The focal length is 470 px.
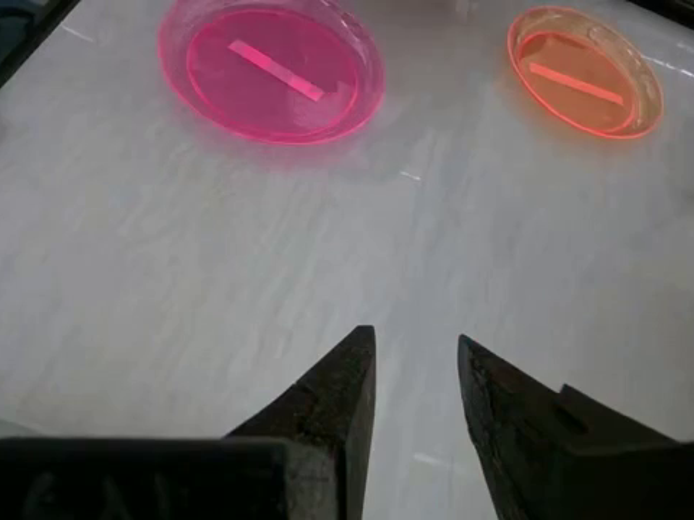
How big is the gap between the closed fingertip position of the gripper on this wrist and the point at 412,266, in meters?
0.186

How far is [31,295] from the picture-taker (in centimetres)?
23.8

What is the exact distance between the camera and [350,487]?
0.070 metres

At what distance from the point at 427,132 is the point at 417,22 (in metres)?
0.119

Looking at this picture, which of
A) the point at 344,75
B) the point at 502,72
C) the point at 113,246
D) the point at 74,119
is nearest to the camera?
the point at 113,246

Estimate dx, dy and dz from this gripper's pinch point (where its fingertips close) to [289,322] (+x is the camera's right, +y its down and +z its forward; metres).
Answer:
(-0.046, 0.016, 0.151)

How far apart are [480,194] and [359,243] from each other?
0.102 meters

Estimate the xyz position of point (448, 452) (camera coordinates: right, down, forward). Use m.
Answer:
(0.055, 0.104, 0.248)

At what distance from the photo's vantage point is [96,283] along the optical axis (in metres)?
0.247

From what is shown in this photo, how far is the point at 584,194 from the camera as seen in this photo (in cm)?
35.1

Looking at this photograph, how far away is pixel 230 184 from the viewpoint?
0.289 m

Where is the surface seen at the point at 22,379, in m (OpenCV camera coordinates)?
(-0.151, 0.056, 0.221)

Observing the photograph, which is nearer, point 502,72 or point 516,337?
point 516,337

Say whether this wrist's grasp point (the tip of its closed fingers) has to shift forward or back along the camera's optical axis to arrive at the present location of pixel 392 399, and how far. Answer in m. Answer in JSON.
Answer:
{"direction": "forward", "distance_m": 0.145}

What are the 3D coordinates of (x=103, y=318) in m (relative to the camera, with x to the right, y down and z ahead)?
(-0.123, 0.030, 0.240)

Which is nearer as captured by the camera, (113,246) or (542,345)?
(113,246)

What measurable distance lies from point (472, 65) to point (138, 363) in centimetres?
33.5

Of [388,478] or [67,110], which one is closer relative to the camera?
[388,478]

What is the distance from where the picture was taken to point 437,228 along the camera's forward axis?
0.308 m

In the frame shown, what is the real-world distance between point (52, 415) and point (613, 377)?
1.028ft

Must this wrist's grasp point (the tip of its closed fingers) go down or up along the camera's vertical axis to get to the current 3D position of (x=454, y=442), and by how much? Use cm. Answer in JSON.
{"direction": "down", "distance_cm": 8.0}

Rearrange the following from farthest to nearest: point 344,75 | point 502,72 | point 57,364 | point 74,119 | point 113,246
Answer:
1. point 502,72
2. point 344,75
3. point 74,119
4. point 113,246
5. point 57,364

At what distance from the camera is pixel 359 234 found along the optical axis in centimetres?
29.3

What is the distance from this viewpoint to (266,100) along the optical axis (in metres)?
0.320

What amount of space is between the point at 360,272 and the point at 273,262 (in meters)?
0.052

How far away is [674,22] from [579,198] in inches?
12.16

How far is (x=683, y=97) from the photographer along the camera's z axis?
0.434m
